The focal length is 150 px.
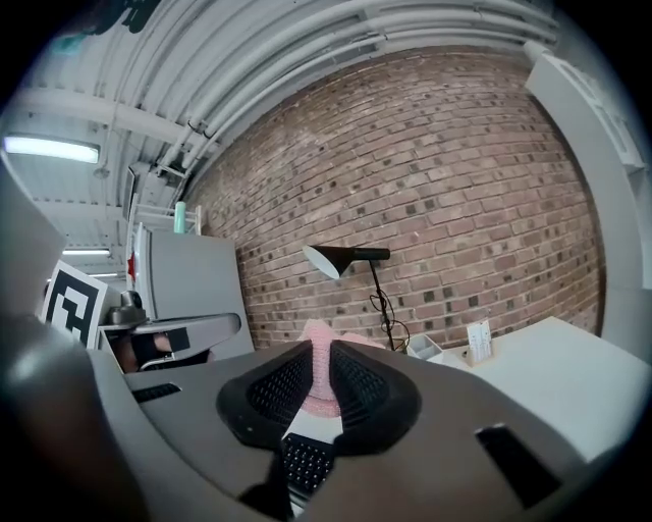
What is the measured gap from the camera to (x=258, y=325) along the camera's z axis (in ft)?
3.039

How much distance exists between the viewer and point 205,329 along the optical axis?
0.388ft

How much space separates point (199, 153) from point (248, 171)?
28.27 inches

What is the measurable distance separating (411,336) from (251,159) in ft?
4.827

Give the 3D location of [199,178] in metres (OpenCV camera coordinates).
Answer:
(-1.439, -1.008, 1.375)

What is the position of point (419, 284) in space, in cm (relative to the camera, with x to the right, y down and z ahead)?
(38.5, 7.9, 54.9)

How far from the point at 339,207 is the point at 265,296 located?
2.152 feet

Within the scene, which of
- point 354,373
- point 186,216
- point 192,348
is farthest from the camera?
point 186,216

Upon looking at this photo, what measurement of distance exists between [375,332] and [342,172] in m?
0.756

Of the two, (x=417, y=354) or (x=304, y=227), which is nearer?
(x=417, y=354)

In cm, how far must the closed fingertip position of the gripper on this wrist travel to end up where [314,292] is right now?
64.7

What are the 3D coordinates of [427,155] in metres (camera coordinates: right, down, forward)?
(0.455, -0.474, 0.505)

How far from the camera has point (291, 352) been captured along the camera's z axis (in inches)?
3.40

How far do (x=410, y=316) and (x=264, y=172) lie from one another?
115.3cm

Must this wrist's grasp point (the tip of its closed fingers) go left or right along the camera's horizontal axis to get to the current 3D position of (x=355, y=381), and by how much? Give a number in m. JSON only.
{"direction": "right", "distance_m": 0.025}

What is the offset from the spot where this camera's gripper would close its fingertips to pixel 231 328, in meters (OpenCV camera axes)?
(-0.090, 0.015, 0.038)

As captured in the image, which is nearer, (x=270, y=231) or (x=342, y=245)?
(x=342, y=245)

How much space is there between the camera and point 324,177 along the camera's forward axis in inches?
28.10

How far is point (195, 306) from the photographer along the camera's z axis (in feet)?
2.049

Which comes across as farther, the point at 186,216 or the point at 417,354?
the point at 186,216

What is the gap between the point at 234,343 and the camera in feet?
2.484

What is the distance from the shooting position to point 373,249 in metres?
0.534

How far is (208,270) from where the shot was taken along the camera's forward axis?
0.727 m

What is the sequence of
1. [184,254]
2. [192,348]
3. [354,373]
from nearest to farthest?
[354,373] → [192,348] → [184,254]

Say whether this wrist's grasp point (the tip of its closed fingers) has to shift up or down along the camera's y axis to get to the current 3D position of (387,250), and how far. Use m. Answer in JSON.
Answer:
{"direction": "up", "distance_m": 0.108}

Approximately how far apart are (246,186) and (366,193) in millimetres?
853

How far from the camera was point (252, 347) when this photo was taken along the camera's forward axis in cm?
84.6
